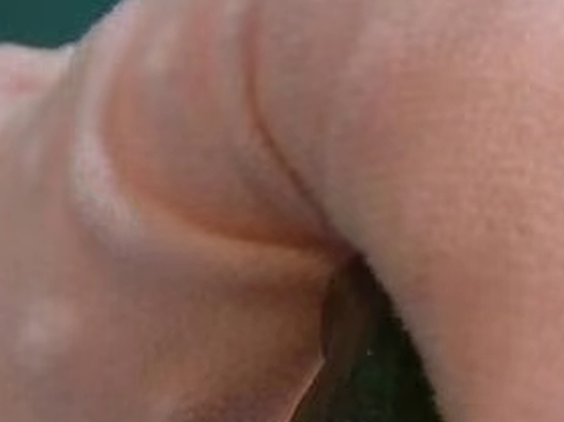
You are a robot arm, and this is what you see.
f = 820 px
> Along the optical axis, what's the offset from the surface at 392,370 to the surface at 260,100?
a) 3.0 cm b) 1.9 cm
a
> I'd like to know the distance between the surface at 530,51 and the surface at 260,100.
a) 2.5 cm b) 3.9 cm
b
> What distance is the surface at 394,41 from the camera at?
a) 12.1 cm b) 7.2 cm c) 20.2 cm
b
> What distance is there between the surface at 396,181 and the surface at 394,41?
1.3 cm
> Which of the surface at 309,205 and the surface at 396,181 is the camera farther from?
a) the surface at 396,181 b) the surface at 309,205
b
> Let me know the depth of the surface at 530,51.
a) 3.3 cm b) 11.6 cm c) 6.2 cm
c
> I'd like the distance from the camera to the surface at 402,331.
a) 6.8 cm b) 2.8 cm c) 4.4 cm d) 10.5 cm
a
